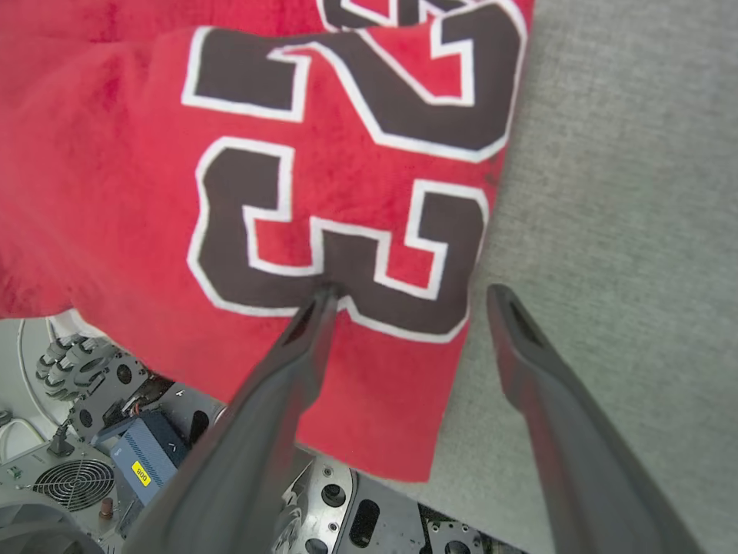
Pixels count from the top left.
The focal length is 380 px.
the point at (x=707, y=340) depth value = 9.8cm
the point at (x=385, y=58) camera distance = 8.7cm
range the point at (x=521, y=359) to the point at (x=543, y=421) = 1.4cm
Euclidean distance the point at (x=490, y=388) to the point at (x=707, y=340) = 6.6cm
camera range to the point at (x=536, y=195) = 10.8cm
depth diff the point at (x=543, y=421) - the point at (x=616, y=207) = -2.8cm
